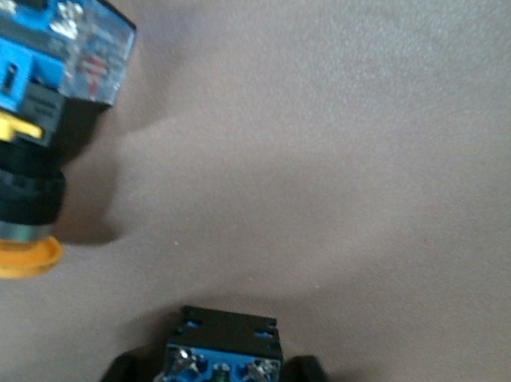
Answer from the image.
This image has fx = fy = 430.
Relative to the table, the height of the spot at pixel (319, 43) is 0 millimetres.
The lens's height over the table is 136 millimetres.
